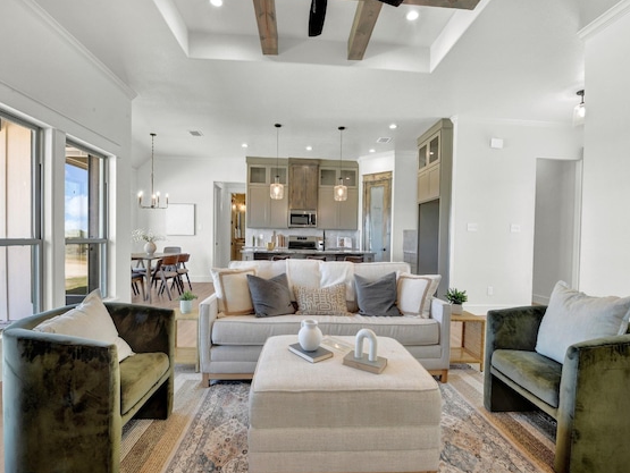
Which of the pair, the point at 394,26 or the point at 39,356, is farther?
the point at 394,26

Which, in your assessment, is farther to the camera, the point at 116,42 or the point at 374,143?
the point at 374,143

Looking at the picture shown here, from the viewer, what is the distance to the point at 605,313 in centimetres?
166

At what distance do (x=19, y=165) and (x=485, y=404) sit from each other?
410 cm

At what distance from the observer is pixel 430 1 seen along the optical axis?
2.39 metres

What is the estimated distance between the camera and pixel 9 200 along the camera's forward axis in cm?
259

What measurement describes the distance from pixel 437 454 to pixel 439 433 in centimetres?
10

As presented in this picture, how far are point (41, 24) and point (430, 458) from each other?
4.01 meters

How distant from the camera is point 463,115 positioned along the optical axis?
14.9 feet

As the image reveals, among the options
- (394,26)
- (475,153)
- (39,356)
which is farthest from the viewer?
(475,153)

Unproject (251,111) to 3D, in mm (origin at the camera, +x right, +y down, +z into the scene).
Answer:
(-911, -1784, 4540)

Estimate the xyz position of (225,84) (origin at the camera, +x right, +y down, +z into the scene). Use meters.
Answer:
(-1.05, -1.77, 3.71)

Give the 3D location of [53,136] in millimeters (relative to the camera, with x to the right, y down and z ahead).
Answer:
(-2329, -889, 2812)

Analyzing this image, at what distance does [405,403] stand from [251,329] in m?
1.31

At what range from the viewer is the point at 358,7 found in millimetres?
2672

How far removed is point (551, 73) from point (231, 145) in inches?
201

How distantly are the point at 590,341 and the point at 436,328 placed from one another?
1064 mm

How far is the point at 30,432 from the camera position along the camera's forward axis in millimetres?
1264

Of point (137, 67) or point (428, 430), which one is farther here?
point (137, 67)

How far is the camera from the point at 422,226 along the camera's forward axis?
5.65 meters

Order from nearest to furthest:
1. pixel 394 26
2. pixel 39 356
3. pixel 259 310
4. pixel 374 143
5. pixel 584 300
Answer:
pixel 39 356 → pixel 584 300 → pixel 259 310 → pixel 394 26 → pixel 374 143

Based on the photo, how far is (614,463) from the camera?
57.3 inches

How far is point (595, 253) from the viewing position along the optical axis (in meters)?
2.62
